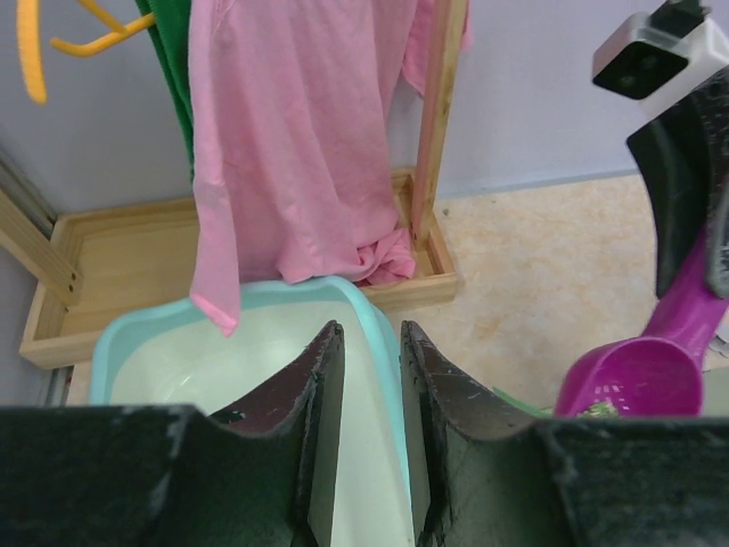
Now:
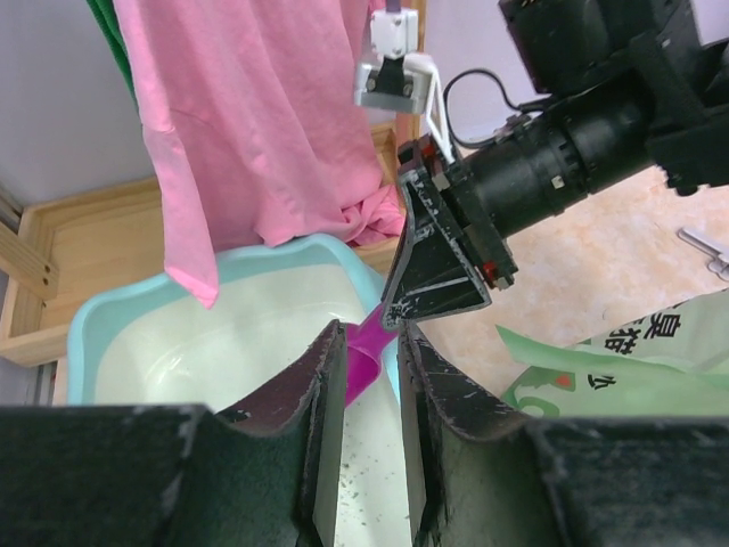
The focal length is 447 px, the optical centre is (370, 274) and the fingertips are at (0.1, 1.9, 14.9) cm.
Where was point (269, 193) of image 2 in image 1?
[295, 237]
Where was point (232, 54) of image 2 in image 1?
[281, 118]
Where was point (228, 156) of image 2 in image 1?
[263, 202]
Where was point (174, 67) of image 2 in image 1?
[229, 128]
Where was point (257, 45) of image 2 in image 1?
[303, 111]
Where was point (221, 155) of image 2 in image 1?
[256, 200]
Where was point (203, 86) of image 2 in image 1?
[252, 145]
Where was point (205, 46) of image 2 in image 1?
[259, 114]
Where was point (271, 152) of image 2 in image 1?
[302, 201]
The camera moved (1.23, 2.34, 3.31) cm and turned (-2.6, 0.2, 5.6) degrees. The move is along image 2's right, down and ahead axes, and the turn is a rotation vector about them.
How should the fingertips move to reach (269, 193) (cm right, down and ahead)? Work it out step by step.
In image 1: (295, 237)
Lens distortion: small
Corrected for the turn = (295, 237) rotated by (2.6, -0.2, -5.6) degrees = (289, 224)
Disparity in y = 224 - 193 = 31 px
Pixels from centre = 224 - 274 = -50 px
Depth = (focal length · move down - pixels from centre · move ahead) / disparity = (447 · 2.34 - (-50) · 3.31) / 31 = (1045.98 - (-165.5)) / 31 = 1211.48 / 31 = 39.1 cm
Right of the camera = (x - centre x) · depth / focal length = (269 - 370) · 39.1 / 447 = -8.8 cm
Down from the camera = (y - centre y) · depth / focal length = (193 - 274) · 39.1 / 447 = -7.1 cm
From the fingertips = (right, down, depth) - fingertips = (-8.8, -7.1, 39.1) - (0.1, 1.9, 14.9) = (-8.9, -9.0, 24.2) cm
Between the fingers? no
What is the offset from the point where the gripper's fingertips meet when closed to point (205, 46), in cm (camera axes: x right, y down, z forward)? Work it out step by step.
In image 1: (259, 114)
Lens distortion: small
Corrected for the turn = (259, 114) rotated by (2.6, -0.2, -5.6) degrees = (239, 103)
Disparity in y = 103 - 46 = 57 px
Pixels from centre = 103 - 274 = -171 px
Depth = (focal length · move down - pixels from centre · move ahead) / disparity = (447 · 2.34 - (-171) · 3.31) / 57 = (1045.98 - (-566.01)) / 57 = 1611.99 / 57 = 28.3 cm
Right of the camera ≈ -10.6 cm
Down from the camera ≈ -14.6 cm
From the fingertips = (right, down, depth) - fingertips = (-10.6, -14.6, 28.3) - (0.1, 1.9, 14.9) = (-10.7, -16.5, 13.4) cm
Between the fingers? no
